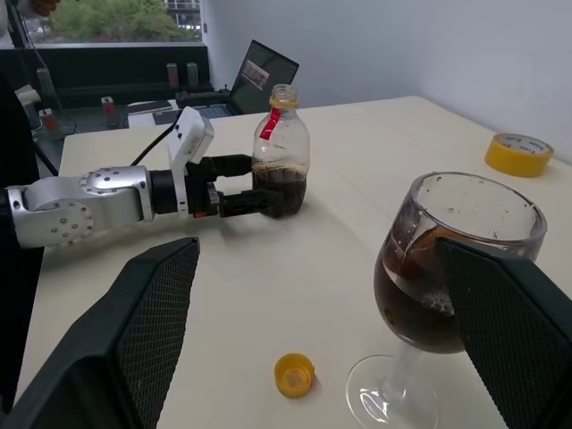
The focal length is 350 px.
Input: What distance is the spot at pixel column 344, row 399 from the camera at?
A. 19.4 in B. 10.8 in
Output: B. 10.8 in
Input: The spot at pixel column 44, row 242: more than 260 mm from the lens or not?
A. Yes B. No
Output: A. Yes
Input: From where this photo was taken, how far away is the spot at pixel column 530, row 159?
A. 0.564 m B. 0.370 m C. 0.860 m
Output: A. 0.564 m
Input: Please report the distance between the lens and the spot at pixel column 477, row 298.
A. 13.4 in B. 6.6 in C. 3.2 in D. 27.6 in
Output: C. 3.2 in
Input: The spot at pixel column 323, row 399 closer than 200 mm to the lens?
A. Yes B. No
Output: B. No
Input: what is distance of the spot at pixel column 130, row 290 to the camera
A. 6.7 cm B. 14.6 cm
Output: A. 6.7 cm
